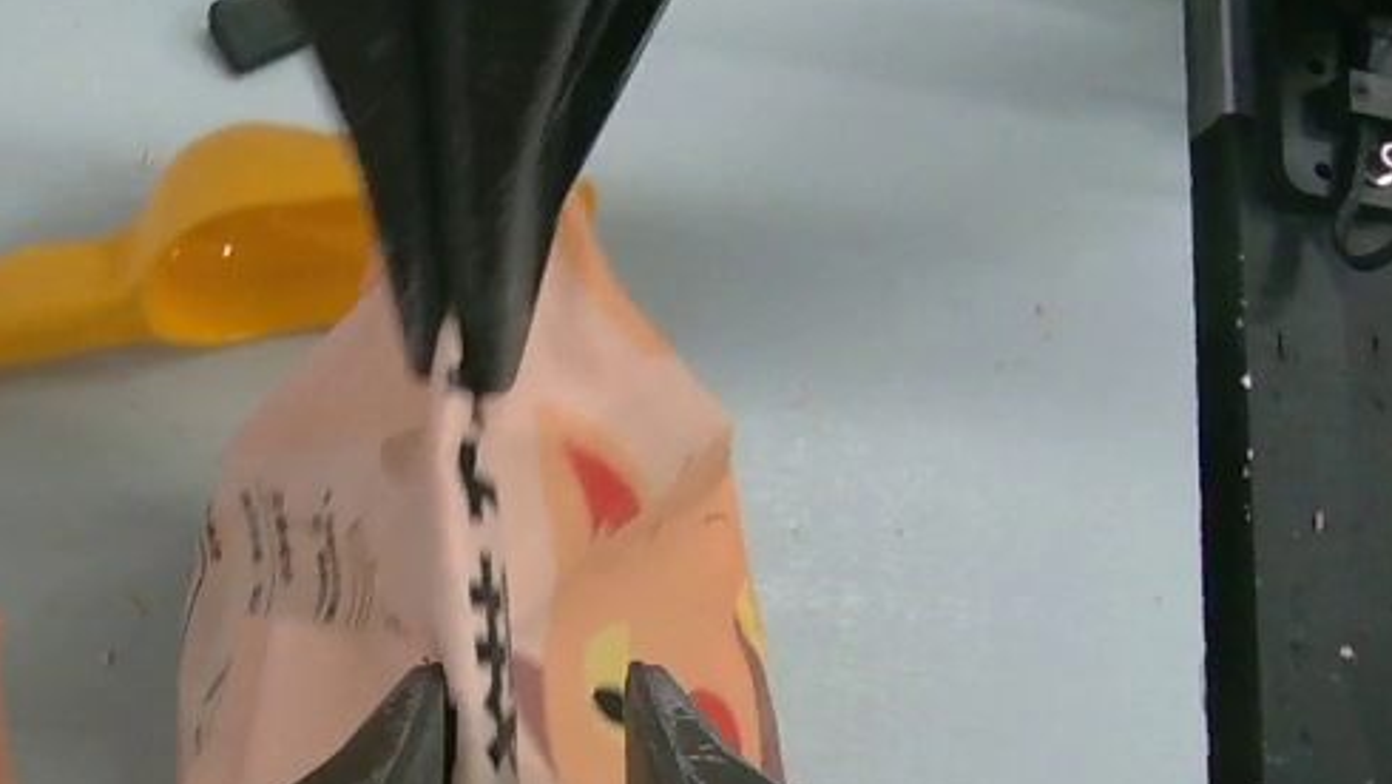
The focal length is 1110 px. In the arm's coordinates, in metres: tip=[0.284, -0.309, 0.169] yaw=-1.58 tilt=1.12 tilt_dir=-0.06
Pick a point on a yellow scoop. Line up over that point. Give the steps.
Yellow scoop: pixel (245, 245)
Where the gripper would land: (535, 669)
Gap right in the image: about -0.062 m
Gap up in the image: about 0.122 m
Image right, in the arm's axes = (cos(yaw), sin(yaw)) = (cos(-1.58), sin(-1.58)) = (-0.009, -1.000)
Image up, in the arm's axes = (-sin(yaw), cos(yaw)) = (1.000, -0.009)
Move = gap right * image right + gap up * image up = -0.062 * (-0.009, -1.000) + 0.122 * (1.000, -0.009) = (0.123, 0.061) m
Target = tip + move = (0.284, -0.309) + (0.123, 0.061) = (0.407, -0.248) m
Length of the move = sqrt(0.123^2 + 0.061^2) = 0.137 m
Already lined up (within 0.02 m)? 0.137 >= 0.02, so no
